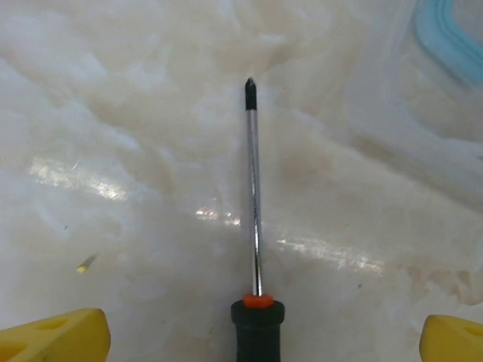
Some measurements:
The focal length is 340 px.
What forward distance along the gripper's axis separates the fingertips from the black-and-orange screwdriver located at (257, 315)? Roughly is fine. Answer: Close to 4 cm.
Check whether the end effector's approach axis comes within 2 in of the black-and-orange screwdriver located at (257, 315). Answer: yep
